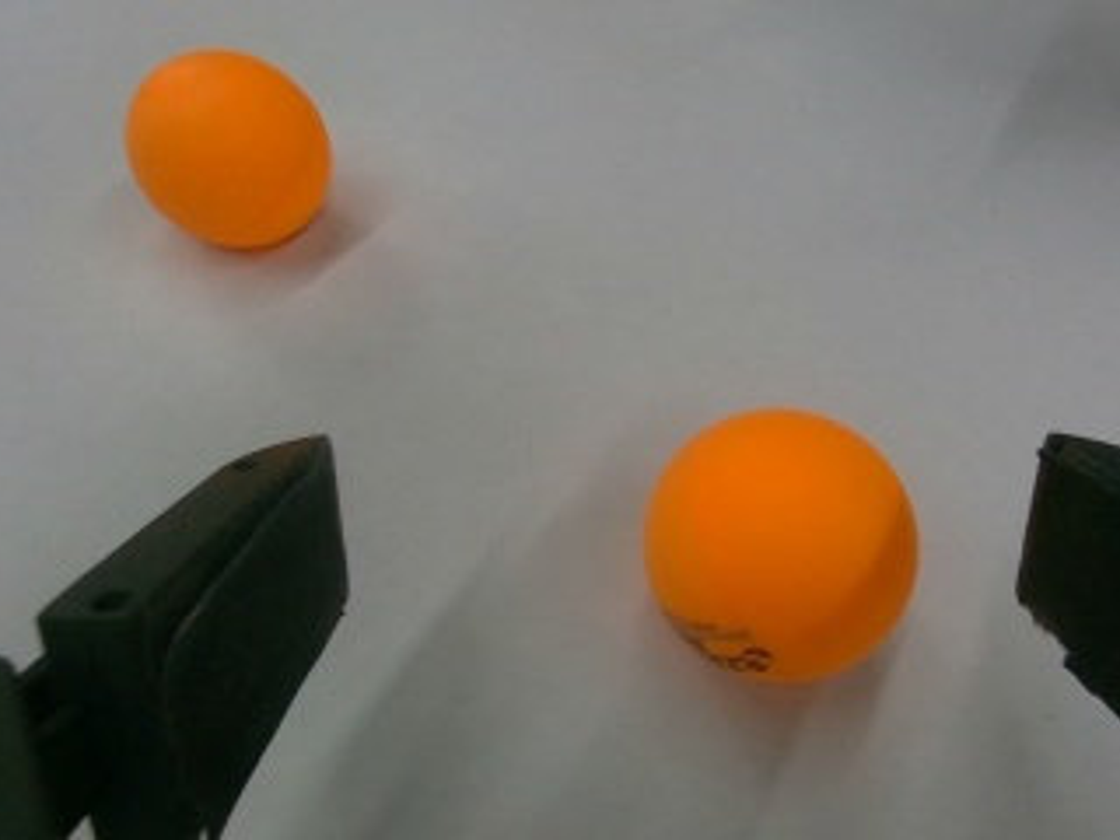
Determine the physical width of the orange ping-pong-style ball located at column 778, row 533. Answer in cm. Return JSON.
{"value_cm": 3.7}
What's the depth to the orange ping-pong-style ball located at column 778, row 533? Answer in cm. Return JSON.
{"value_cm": 9.8}
